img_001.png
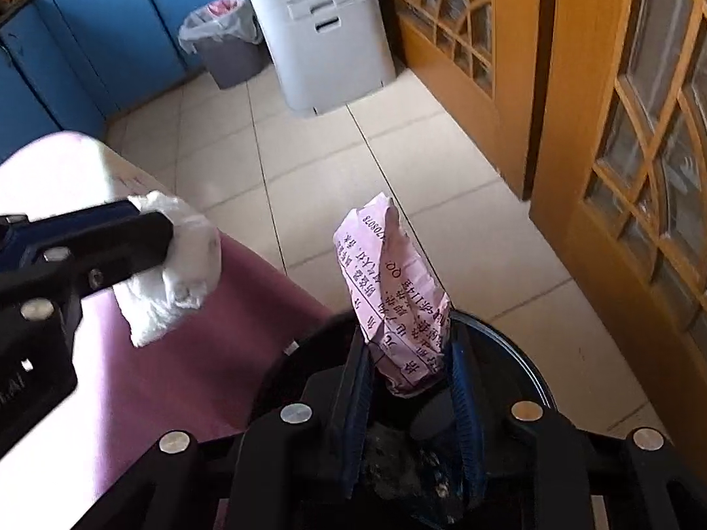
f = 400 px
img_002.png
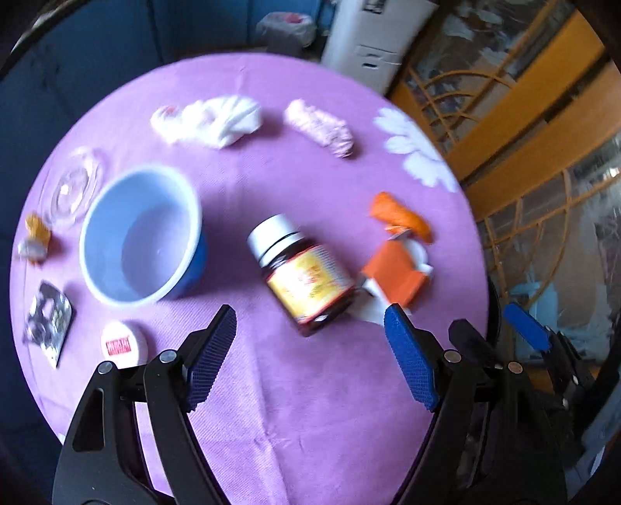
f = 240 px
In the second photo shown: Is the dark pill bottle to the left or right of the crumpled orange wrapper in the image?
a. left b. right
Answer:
a
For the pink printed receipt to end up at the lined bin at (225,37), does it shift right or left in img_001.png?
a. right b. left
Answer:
b
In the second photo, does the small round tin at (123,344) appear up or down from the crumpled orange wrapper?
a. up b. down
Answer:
b
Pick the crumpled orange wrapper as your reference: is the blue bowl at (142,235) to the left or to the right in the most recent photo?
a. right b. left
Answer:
b
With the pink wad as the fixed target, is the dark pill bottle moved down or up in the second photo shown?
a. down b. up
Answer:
b
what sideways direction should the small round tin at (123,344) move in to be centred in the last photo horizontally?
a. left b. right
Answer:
b
